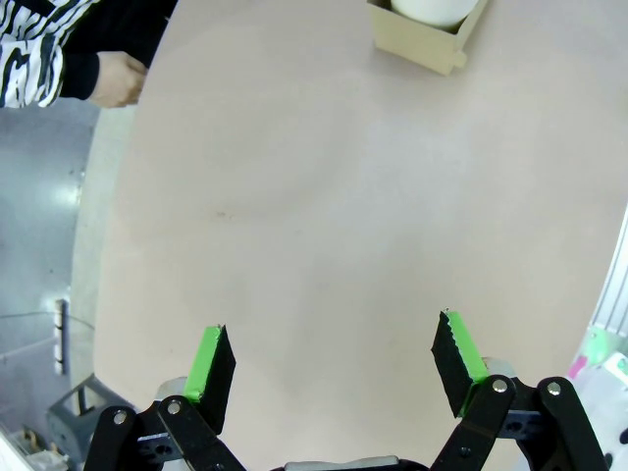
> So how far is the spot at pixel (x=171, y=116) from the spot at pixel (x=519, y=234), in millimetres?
419
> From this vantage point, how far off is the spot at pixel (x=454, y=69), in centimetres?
32.0
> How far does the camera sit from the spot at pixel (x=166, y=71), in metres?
0.396
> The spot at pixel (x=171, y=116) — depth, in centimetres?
39.9
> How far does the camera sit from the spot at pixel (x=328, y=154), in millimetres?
360
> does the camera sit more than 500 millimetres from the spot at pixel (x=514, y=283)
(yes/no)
No.
